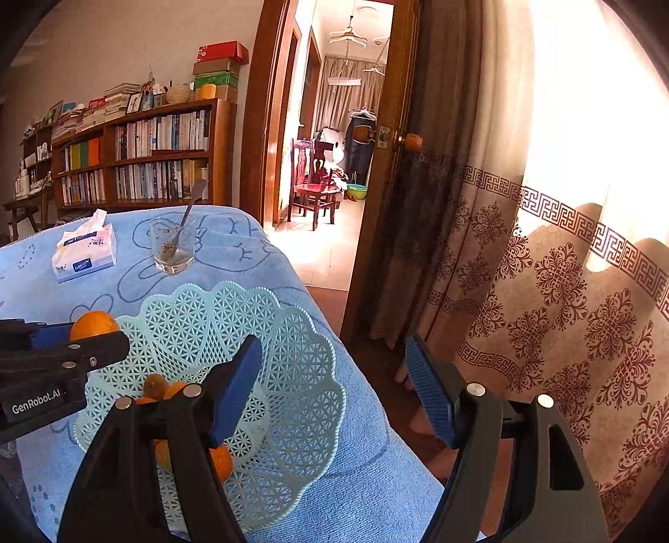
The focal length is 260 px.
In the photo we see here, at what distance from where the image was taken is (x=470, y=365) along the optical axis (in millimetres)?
563

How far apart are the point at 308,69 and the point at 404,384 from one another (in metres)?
4.444

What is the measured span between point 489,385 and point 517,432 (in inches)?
26.11

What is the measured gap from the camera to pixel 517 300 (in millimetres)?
454

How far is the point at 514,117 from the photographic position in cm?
45.5

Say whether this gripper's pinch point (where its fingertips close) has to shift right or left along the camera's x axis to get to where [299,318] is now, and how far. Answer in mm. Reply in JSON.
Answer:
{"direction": "left", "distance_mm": 27}

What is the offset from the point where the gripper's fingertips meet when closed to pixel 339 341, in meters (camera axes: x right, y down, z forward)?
(0.007, 0.029, 0.113)

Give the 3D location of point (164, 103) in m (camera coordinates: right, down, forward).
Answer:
(-0.869, -0.884, 0.902)

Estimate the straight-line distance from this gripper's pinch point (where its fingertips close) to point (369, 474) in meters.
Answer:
0.105

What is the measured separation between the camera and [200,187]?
0.346m

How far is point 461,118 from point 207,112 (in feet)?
3.633

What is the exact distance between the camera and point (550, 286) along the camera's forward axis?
40.8 centimetres

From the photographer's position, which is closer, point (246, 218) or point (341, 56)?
point (246, 218)

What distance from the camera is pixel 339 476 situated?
0.137 meters

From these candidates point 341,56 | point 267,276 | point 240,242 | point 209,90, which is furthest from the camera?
point 341,56

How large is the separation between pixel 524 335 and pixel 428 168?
2.121ft

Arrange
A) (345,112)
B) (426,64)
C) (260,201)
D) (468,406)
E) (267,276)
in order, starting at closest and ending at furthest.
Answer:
(468,406) → (267,276) → (426,64) → (260,201) → (345,112)

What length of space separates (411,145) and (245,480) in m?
0.701

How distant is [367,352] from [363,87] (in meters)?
4.753

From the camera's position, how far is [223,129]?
100.3cm

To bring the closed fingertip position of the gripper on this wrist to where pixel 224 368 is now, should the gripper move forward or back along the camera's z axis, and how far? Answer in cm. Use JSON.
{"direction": "back", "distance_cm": 4.2}

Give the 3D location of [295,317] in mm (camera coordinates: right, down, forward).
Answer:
(-29, 35, 206)

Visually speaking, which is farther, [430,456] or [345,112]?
[345,112]

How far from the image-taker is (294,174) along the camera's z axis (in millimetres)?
2672

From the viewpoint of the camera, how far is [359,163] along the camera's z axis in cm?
425.8

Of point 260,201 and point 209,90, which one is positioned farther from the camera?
point 260,201

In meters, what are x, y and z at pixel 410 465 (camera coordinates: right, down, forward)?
(0.058, 0.141, 0.143)
